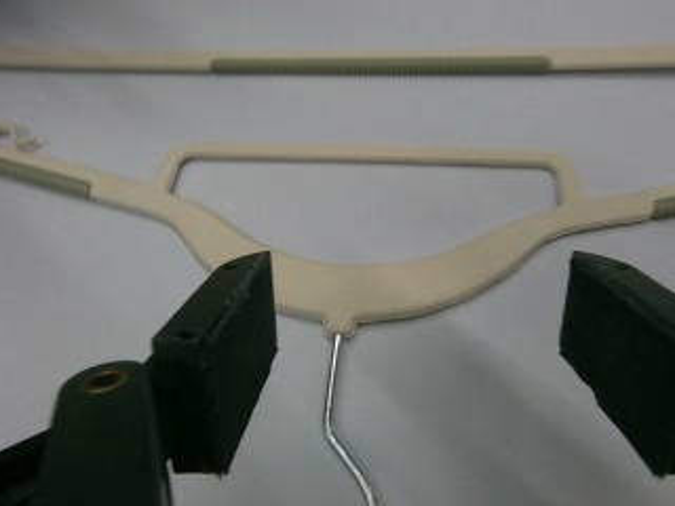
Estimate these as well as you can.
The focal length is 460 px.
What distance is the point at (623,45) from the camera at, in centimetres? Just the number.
18.8
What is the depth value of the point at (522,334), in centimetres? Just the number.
13.0
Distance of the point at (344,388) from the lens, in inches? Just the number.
5.1
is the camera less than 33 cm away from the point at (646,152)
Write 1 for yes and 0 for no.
1
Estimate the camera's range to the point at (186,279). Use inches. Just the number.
6.1
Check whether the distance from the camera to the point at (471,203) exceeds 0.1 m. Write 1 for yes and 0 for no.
1
